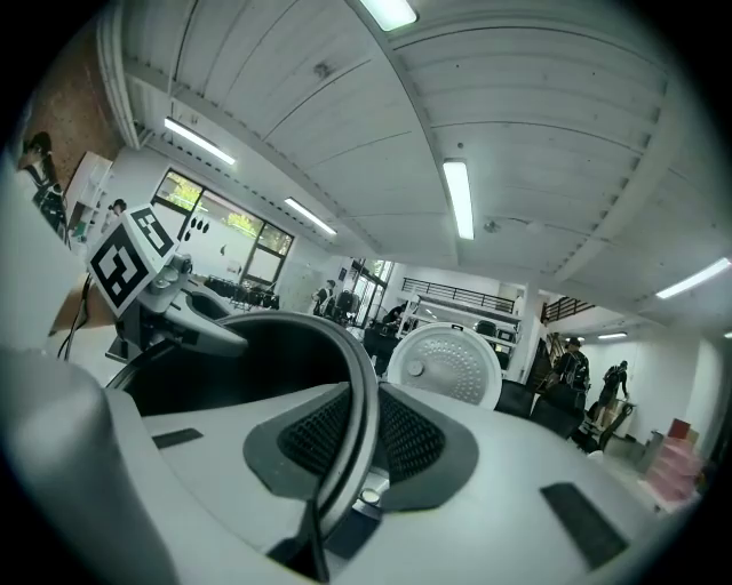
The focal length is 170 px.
1. Out of the spot at pixel (278, 198) and the spot at pixel (376, 360), which is closer in?
a. the spot at pixel (278, 198)
b. the spot at pixel (376, 360)
b
2. Estimate the distance between the camera and the spot at pixel (507, 265).
a. 13.4 feet
b. 8.8 feet
b
3. Is the spot at pixel (399, 258) in front of the spot at pixel (525, 305), as seen from the camera?
a. Yes
b. No
b
4. Which is the more distant of the spot at pixel (432, 225) and the spot at pixel (247, 191)?
a. the spot at pixel (247, 191)
b. the spot at pixel (432, 225)
a
5. distance from the spot at pixel (507, 265) to the spot at pixel (399, 258)?
a. 3.7 feet
b. 7.4 feet
b
6. how far is it the spot at pixel (278, 198) to the spot at pixel (376, 360)
a. 6.4 feet
b. 12.0 feet
b
7. Could you tell me how far apart the spot at pixel (525, 305) and the spot at pixel (432, 225) really are?
a. 7.1 feet
b. 4.5 feet
a
